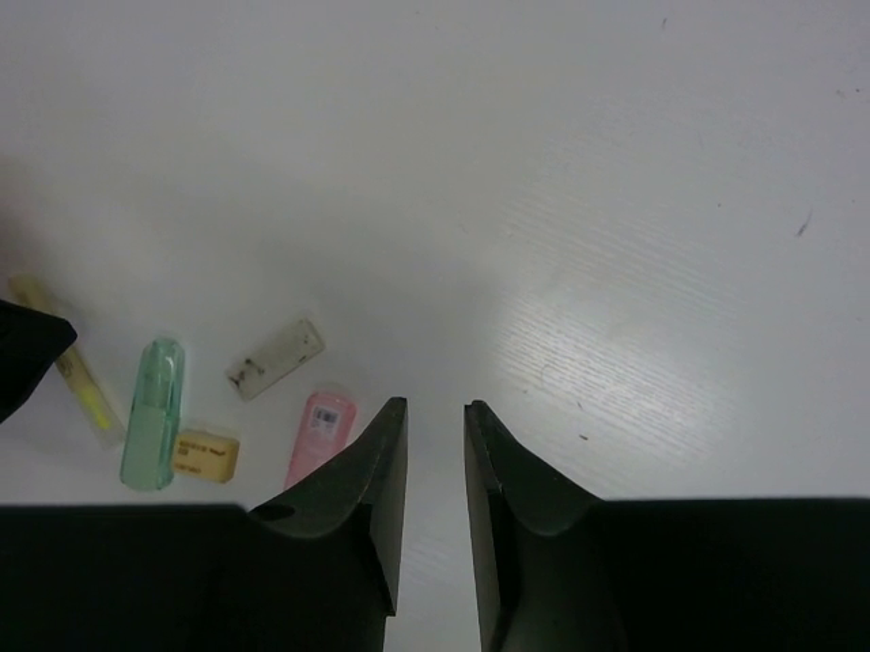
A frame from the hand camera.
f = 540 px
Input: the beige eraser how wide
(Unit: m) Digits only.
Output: 0.034
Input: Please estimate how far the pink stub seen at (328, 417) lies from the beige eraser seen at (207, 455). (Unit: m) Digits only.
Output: 0.072
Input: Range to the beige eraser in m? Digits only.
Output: 0.294
